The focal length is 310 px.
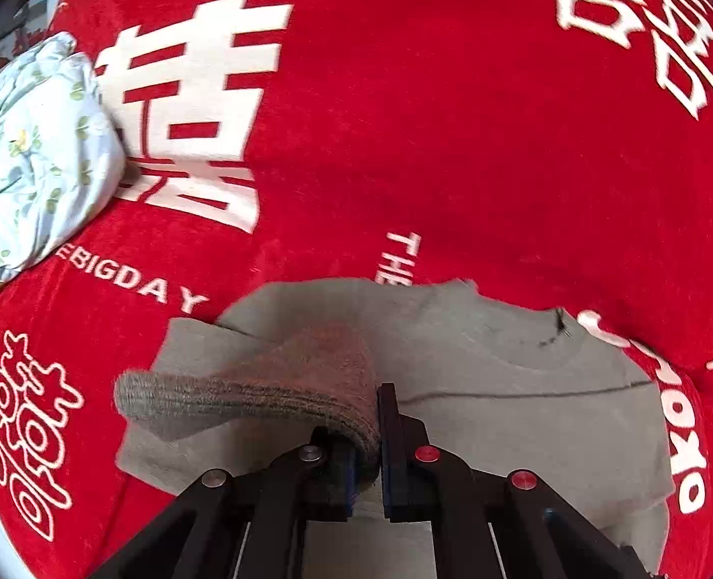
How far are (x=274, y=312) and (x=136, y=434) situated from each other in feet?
0.487

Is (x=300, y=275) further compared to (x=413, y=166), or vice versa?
(x=300, y=275)

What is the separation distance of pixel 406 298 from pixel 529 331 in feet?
0.435

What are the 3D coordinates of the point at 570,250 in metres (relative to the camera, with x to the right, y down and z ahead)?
(0.203, -0.041, 0.243)

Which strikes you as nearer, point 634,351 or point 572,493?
point 572,493

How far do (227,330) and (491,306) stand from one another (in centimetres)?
24.2

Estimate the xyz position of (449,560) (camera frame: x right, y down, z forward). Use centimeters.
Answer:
(1.7, 5.0, 3.9)

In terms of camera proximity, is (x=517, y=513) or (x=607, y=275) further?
(x=607, y=275)

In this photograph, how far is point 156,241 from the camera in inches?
11.70

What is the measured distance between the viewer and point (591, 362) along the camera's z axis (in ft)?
0.826

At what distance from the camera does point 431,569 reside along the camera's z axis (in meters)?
0.129

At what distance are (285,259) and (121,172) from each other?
28.4cm

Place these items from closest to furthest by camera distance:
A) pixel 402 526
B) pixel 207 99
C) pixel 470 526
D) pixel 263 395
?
1. pixel 470 526
2. pixel 263 395
3. pixel 402 526
4. pixel 207 99

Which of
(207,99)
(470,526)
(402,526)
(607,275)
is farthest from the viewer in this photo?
(207,99)

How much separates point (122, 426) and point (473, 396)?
28.5cm

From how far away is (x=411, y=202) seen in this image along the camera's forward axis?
0.277m

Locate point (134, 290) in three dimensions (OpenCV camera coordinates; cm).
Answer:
(-22.3, -0.4, 25.3)

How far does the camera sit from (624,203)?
7.75 inches

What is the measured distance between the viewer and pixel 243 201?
35.9cm

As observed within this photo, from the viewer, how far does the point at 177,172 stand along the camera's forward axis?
34.9cm

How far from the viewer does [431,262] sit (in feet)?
1.061

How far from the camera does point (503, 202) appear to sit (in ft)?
0.794

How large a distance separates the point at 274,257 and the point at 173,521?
0.298m
